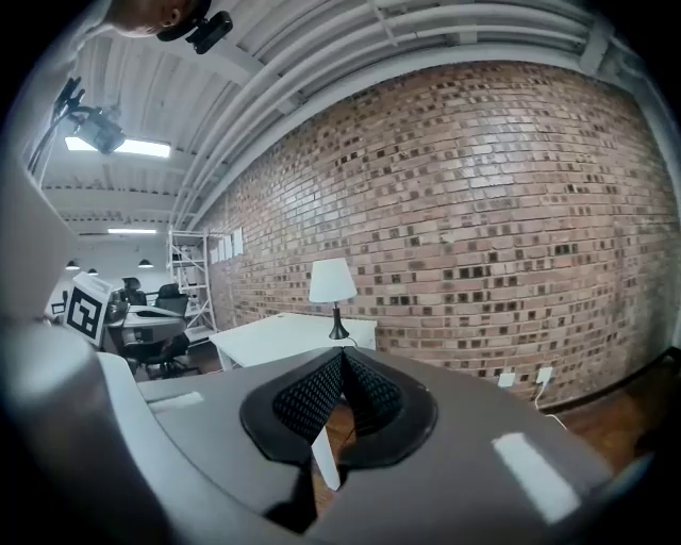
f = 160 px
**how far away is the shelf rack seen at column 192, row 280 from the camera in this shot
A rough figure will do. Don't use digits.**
Two hundred fifty-three centimetres.

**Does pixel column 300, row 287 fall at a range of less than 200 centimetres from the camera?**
Yep.

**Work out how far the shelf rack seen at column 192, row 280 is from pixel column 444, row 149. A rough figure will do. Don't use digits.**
Four hundred eight centimetres.

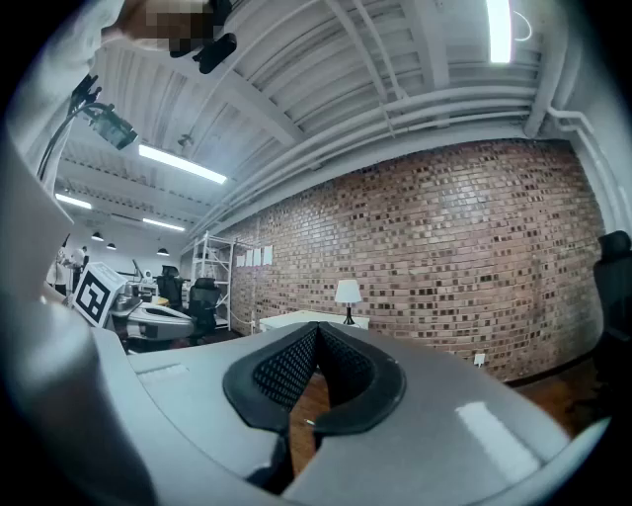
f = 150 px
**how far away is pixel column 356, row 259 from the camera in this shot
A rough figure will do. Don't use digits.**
One hundred forty-seven centimetres.

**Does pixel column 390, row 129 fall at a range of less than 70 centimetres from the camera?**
Nope.

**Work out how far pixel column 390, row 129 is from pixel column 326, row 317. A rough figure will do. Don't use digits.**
One hundred ninety-nine centimetres.

